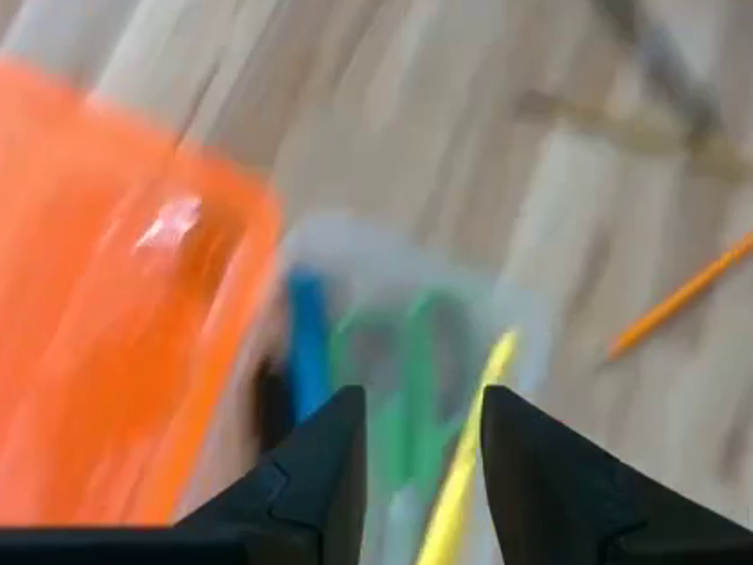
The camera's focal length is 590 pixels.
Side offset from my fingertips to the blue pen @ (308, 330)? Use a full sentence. The arm's lateral step to align the jaws with the blue pen @ (308, 330) is 43 mm to the left.
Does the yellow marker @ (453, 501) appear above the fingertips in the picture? No.
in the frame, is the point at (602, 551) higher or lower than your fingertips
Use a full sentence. The point at (602, 551) is lower in the frame.
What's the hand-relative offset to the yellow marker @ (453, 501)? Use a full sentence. To bring the fingertips to the yellow marker @ (453, 501), the gripper must move 25 mm to the right, 122 mm down and 136 mm forward.
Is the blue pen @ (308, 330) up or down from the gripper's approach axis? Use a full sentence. In the tool frame, the vertical direction toward the blue pen @ (308, 330) is down.
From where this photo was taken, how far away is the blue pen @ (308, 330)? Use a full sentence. Seen from the camera, the blue pen @ (308, 330) lies at a depth of 272 mm.
